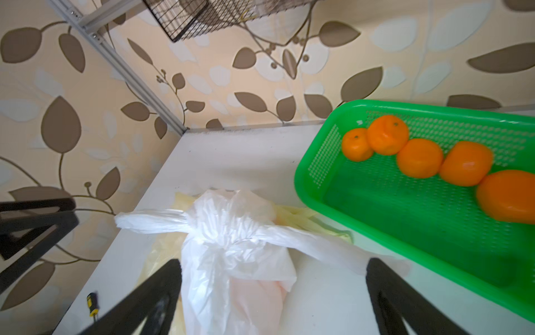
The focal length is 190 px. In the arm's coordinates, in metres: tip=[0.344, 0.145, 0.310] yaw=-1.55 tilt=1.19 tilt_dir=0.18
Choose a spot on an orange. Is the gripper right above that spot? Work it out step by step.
Orange: pixel (467, 165)
Spot straight below the gripper: (339, 313)
Error right in the image: about 0.246 m
Error up in the image: about 0.175 m
Image right, in the arm's axes = (cos(yaw), sin(yaw)) = (cos(-1.55), sin(-1.55)) = (0.021, -1.000)
Image up, in the arm's axes = (-sin(yaw), cos(yaw)) = (1.000, 0.021)
Move = error right * image right + error up * image up = 0.246 * (0.021, -1.000) + 0.175 * (1.000, 0.021) = (0.180, -0.242) m
New position = tip + move = (0.344, 0.145) + (0.180, -0.242) = (0.524, -0.097) m
Distance to move = sqrt(0.180^2 + (-0.242)^2) = 0.302 m
Lined up (within 0.02 m)? 0.302 >= 0.02, so no
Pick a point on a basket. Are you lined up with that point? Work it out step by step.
Basket: pixel (422, 217)
Spot straight below the gripper: (339, 313)
Error right in the image: about 0.173 m
Error up in the image: about 0.128 m
Image right, in the arm's axes = (cos(yaw), sin(yaw)) = (cos(-1.55), sin(-1.55)) = (0.021, -1.000)
Image up, in the arm's axes = (-sin(yaw), cos(yaw)) = (1.000, 0.021)
Move = error right * image right + error up * image up = 0.173 * (0.021, -1.000) + 0.128 * (1.000, 0.021) = (0.132, -0.170) m
New position = tip + move = (0.344, 0.145) + (0.132, -0.170) = (0.476, -0.025) m
Distance to move = sqrt(0.132^2 + (-0.170)^2) = 0.215 m
Lined up (within 0.02 m)? 0.215 >= 0.02, so no
